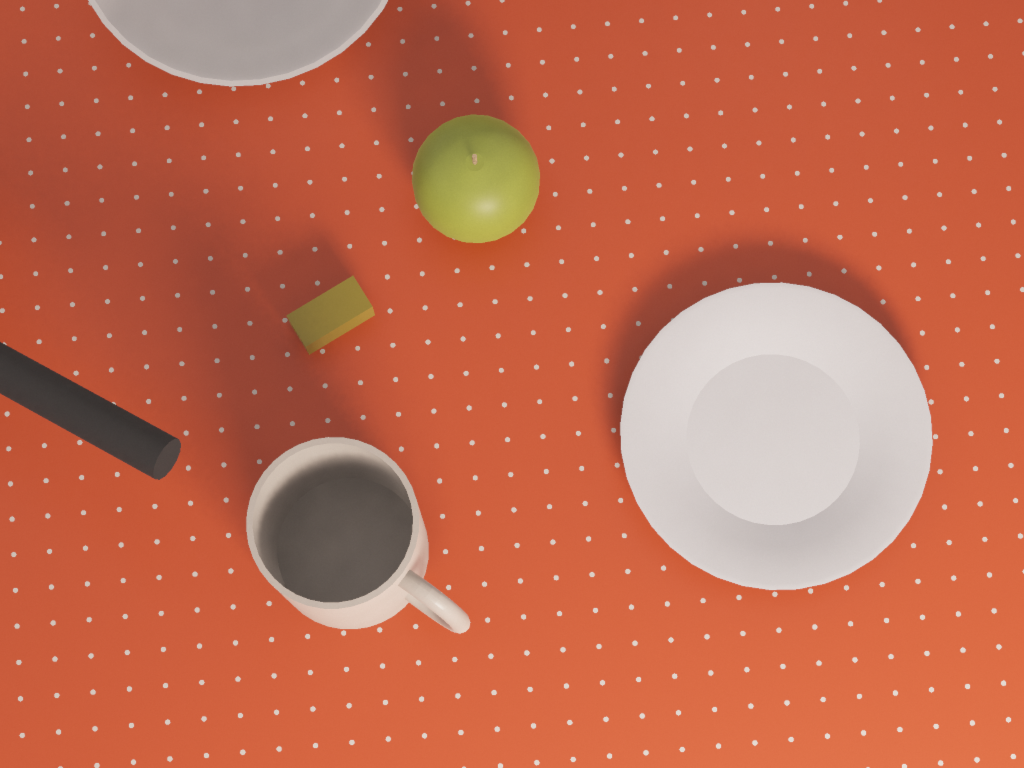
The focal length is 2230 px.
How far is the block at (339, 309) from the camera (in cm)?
117.2
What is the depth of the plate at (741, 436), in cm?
115.1
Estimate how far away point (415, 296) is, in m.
1.184
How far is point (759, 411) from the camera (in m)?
1.168
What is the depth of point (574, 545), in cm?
115.9
